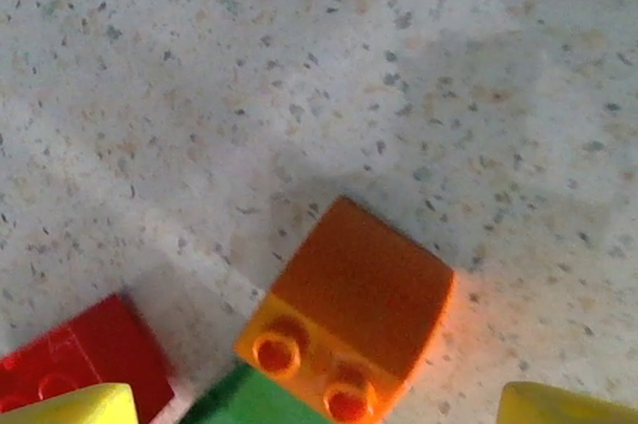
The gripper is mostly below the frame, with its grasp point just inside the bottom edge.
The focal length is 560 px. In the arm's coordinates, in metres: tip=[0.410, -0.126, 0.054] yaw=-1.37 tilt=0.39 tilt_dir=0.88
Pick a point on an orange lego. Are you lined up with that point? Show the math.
Orange lego: at (341, 332)
Spot straight below the gripper: (329, 381)
Error right in the image: about 0.002 m
Error up in the image: about 0.009 m
Image right, in the arm's axes = (cos(yaw), sin(yaw)) = (cos(-1.37), sin(-1.37)) = (0.199, -0.980)
Image up, in the arm's axes = (-sin(yaw), cos(yaw)) = (0.980, 0.199)
Move = error right * image right + error up * image up = 0.002 * (0.199, -0.980) + 0.009 * (0.980, 0.199) = (0.009, 0.000) m
Target = tip + move = (0.410, -0.126) + (0.009, 0.000) = (0.419, -0.126) m
Length of the move = sqrt(0.009^2 + 0.000^2) = 0.009 m
Lined up (within 0.02 m)? 0.009 < 0.02, so yes
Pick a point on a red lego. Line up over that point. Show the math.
Red lego: at (103, 346)
Spot straight below the gripper: (329, 381)
Error right in the image: about -0.058 m
Error up in the image: about -0.005 m (measured in the arm's xy plane; from this camera angle, the point appears above the landing spot)
Image right, in the arm's axes = (cos(yaw), sin(yaw)) = (cos(-1.37), sin(-1.37)) = (0.199, -0.980)
Image up, in the arm's axes = (-sin(yaw), cos(yaw)) = (0.980, 0.199)
Move = error right * image right + error up * image up = -0.058 * (0.199, -0.980) + (-0.005) * (0.980, 0.199) = (-0.016, 0.056) m
Target = tip + move = (0.410, -0.126) + (-0.016, 0.056) = (0.394, -0.070) m
Length of the move = sqrt((-0.016)^2 + 0.056^2) = 0.058 m
Lined up before the move (within 0.02 m)? 0.058 >= 0.02, so no
